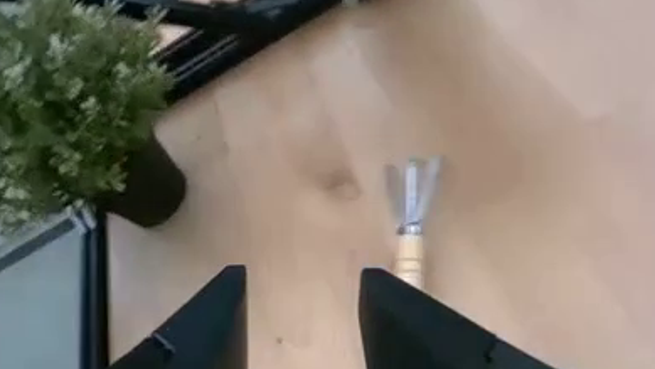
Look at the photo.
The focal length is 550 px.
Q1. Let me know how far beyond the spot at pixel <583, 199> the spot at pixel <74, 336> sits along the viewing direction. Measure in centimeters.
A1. approx. 9.9 cm

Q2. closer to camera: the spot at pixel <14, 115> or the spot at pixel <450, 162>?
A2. the spot at pixel <14, 115>

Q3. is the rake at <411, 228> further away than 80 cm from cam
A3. no

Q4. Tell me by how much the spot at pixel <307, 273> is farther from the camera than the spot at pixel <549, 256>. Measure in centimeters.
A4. approx. 5.7 cm

